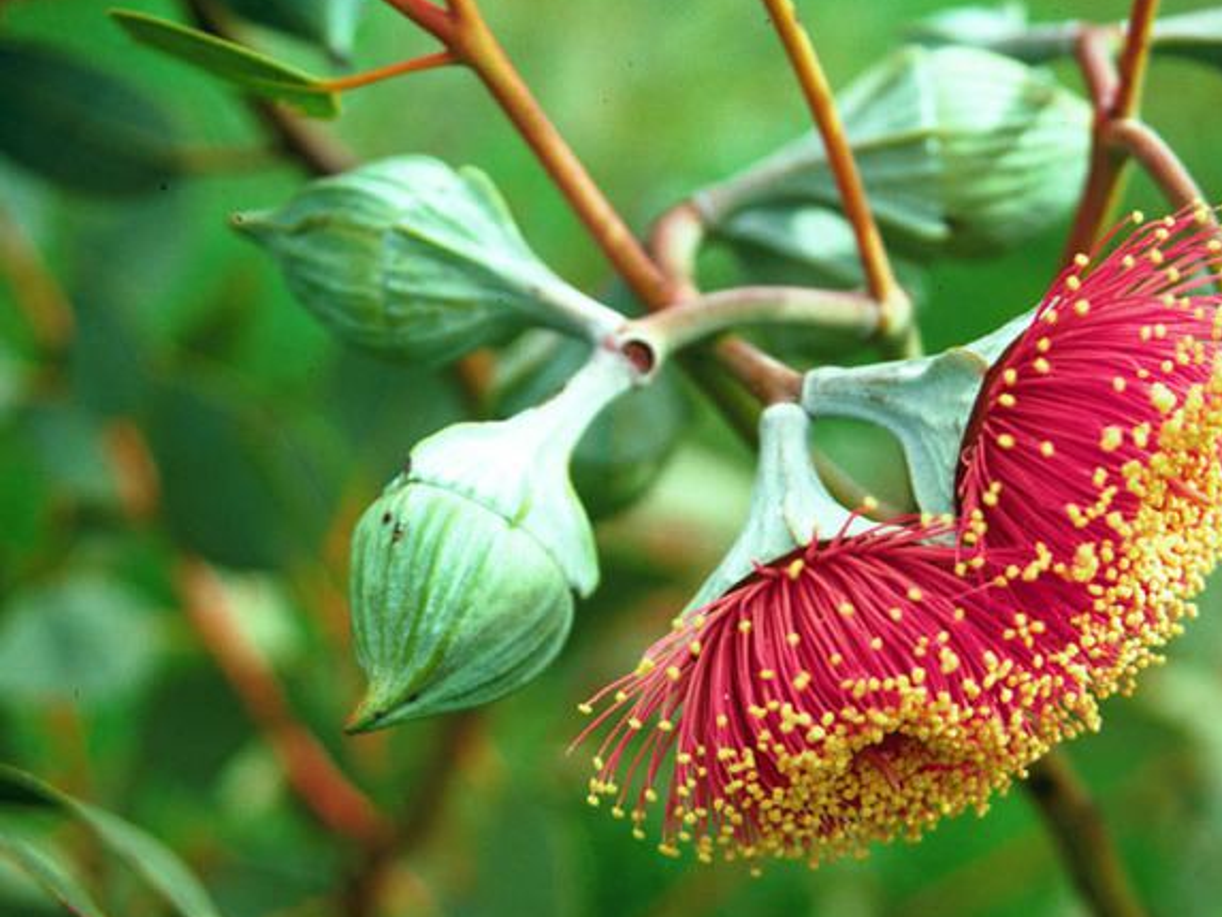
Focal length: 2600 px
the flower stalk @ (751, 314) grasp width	0.4 cm
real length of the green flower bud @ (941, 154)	4.7 cm
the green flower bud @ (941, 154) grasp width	2.5 cm
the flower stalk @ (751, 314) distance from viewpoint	28.7 cm
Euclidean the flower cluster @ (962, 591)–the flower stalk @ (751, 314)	3.8 cm
